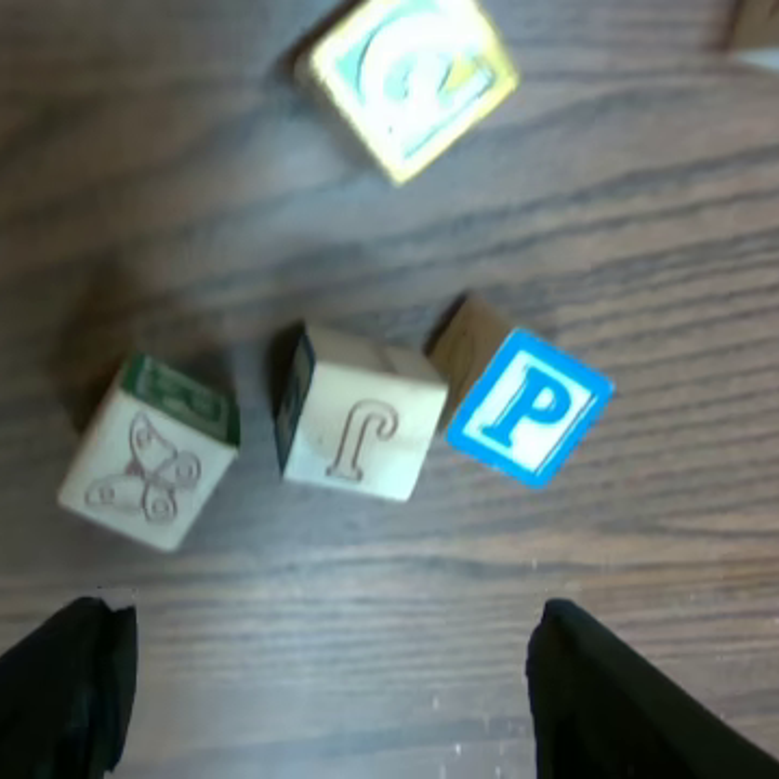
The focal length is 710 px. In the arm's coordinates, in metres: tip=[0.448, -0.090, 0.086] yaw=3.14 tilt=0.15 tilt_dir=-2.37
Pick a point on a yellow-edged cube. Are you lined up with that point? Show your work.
Yellow-edged cube: at (412, 78)
Going straight down, the gripper lands at: (268, 420)
Error right in the image ≈ 0.026 m
Error up in the image ≈ 0.075 m
Image right, in the arm's axes = (cos(yaw), sin(yaw)) = (cos(3.14), sin(3.14)) = (-1.000, 0.002)
Image up, in the arm's axes = (-sin(yaw), cos(yaw)) = (-0.002, -1.000)
Move = error right × image right + error up × image up = 0.026 × (-1.000, 0.002) + 0.075 × (-0.002, -1.000) = (-0.026, -0.075) m
Target = tip + move = (0.448, -0.090) + (-0.026, -0.075) = (0.422, -0.165) m
Distance to move = √((-0.026)² + (-0.075)²) = 0.079 m
Lined up (within 0.02 m)? 0.079 ≥ 0.02, so no
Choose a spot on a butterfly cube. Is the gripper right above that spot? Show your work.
Butterfly cube: at (150, 451)
Going straight down, the gripper lands at: (268, 420)
Error right in the image ≈ -0.026 m
Error up in the image ≈ 0.001 m
Image right, in the arm's axes = (cos(yaw), sin(yaw)) = (cos(3.14), sin(3.14)) = (-1.000, 0.002)
Image up, in the arm's axes = (-sin(yaw), cos(yaw)) = (-0.002, -1.000)
Move = error right × image right + error up × image up = -0.026 × (-1.000, 0.002) + 0.001 × (-0.002, -1.000) = (0.026, -0.001) m
Target = tip + move = (0.448, -0.090) + (0.026, -0.001) = (0.474, -0.091) m
Distance to move = √(0.026² + (-0.001)²) = 0.026 m
Lined up (within 0.02 m)? 0.026 ≥ 0.02, so no
